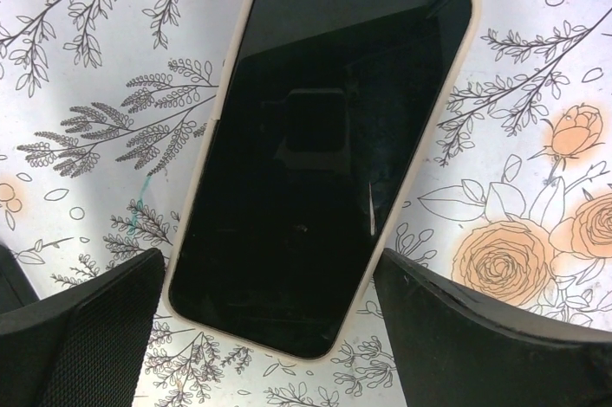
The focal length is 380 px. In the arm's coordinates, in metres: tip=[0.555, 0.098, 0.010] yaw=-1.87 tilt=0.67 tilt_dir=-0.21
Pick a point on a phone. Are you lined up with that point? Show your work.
Phone: pixel (335, 75)
Going straight down, the gripper lands at: (269, 258)
Offset right in the image ≈ 0.024 m
Offset up in the image ≈ 0.067 m
Image right, in the arm's axes = (cos(yaw), sin(yaw)) = (cos(-1.87), sin(-1.87)) = (-0.295, -0.956)
Image up, in the arm's axes = (-sin(yaw), cos(yaw)) = (0.956, -0.295)
Move = offset right × image right + offset up × image up = 0.024 × (-0.295, -0.956) + 0.067 × (0.956, -0.295) = (0.057, -0.043) m
Goal = tip + move = (0.555, 0.098) + (0.057, -0.043) = (0.612, 0.055) m
Distance to move = √(0.057² + (-0.043)²) = 0.071 m
Lined up (within 0.02 m)? 0.071 ≥ 0.02, so no
